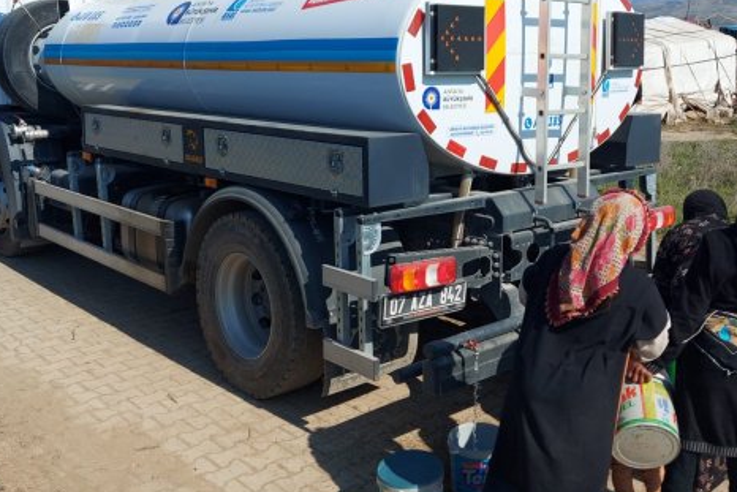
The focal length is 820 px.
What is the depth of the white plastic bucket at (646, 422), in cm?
341.6
